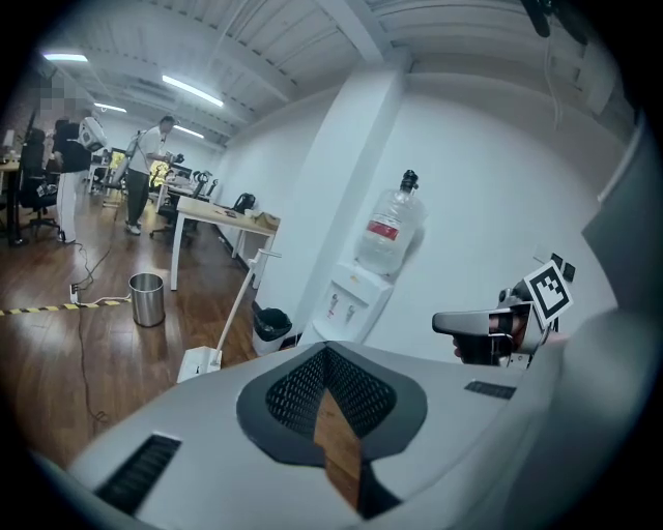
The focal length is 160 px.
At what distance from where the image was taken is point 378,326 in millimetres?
954

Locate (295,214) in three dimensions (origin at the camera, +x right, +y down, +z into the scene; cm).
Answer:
(-24.2, -35.0, 115.2)

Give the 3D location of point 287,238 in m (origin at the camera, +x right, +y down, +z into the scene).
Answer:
(-0.310, -0.169, 1.180)

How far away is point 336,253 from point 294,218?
411 millimetres

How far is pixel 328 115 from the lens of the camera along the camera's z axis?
1069mm

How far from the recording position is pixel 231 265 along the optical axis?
2.007 m

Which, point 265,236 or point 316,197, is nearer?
point 316,197

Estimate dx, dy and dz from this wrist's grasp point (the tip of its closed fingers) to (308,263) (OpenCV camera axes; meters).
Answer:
(-0.136, -0.033, 0.917)

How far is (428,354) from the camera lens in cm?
75.7

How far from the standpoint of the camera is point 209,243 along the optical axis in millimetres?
2340

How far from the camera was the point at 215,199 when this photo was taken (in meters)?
3.709

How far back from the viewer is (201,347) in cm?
74.0

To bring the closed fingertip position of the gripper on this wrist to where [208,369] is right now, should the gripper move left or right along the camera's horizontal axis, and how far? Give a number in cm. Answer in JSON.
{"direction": "left", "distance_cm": 66.5}

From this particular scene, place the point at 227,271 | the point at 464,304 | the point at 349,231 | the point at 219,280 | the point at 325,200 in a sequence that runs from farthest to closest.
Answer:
the point at 227,271
the point at 219,280
the point at 349,231
the point at 325,200
the point at 464,304

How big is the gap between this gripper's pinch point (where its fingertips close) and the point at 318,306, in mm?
809

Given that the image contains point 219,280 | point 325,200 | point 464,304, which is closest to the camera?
point 464,304

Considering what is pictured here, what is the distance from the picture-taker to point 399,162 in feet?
3.124

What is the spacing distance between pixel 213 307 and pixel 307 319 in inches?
32.83

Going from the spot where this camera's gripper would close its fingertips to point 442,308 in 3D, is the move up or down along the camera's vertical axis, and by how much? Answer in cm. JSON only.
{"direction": "down", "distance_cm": 22.5}

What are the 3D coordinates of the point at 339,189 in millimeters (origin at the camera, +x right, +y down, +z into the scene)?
(74, -447, 933)

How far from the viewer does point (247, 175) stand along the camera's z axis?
248.1 cm

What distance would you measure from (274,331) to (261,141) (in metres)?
3.165

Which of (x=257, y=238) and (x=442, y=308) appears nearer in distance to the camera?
(x=442, y=308)

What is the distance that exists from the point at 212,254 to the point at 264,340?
1854mm

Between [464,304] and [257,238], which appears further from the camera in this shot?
[257,238]

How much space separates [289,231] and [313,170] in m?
0.509

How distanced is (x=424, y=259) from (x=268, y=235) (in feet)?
4.798
